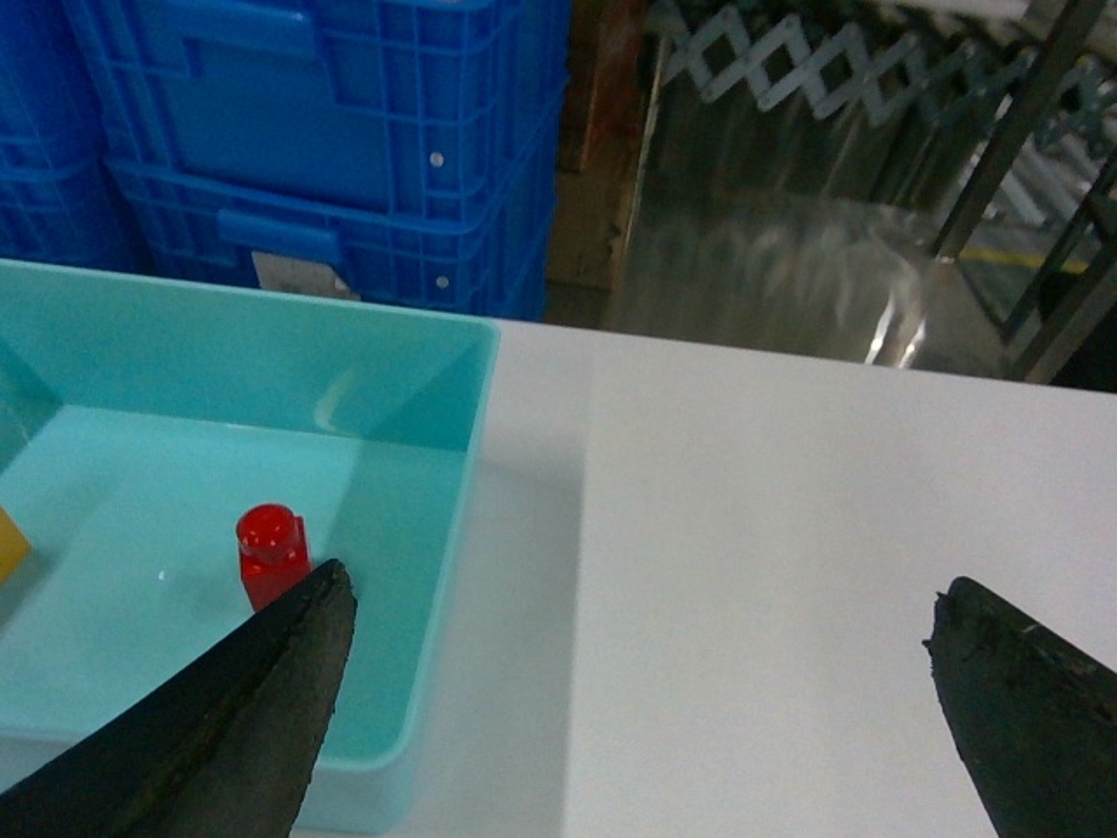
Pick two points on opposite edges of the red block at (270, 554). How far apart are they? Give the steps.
Real span ≈ 3.0 cm
Edge pixels: (240, 560), (307, 549)
Span in pixels = √((307 − 240)² + (560 − 549)²) = 68 px
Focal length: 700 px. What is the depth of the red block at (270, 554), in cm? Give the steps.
Depth = focal length × real span / span in pixels = 700 × 3.0 / 68 = 30.9 cm
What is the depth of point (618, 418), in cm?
49.8
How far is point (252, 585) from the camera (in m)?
0.333
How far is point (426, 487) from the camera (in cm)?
42.4
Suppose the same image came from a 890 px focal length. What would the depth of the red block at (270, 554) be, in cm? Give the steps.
Depth = focal length × real span / span in pixels = 890 × 3.0 / 68 = 39.3 cm
